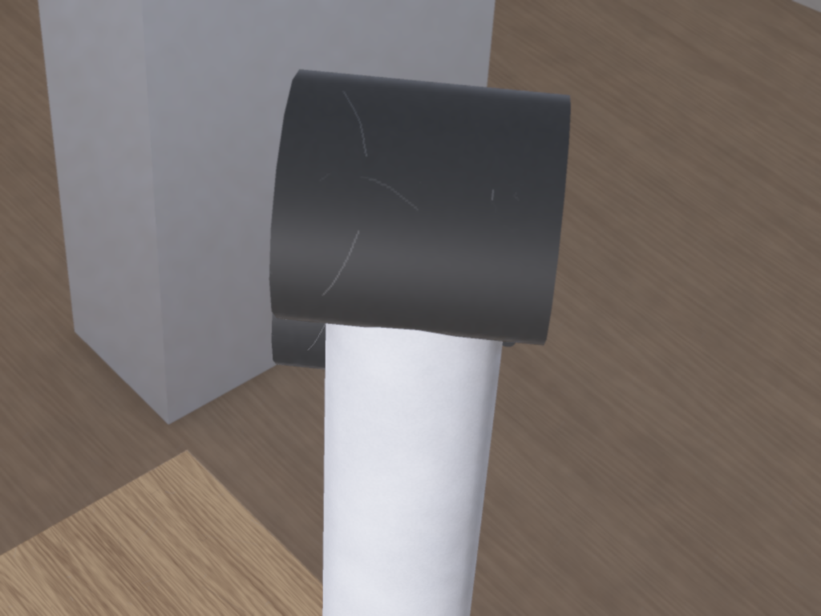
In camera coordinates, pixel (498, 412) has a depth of 2.60 m.
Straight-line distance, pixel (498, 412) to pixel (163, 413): 0.48 m.
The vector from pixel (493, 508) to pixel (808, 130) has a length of 1.05 m.
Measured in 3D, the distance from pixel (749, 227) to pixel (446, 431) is 2.49 m.
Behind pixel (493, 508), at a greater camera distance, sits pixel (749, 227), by 0.46 m.
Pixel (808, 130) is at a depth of 3.12 m.
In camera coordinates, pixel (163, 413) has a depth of 2.54 m.
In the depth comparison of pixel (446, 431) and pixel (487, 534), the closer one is pixel (446, 431).
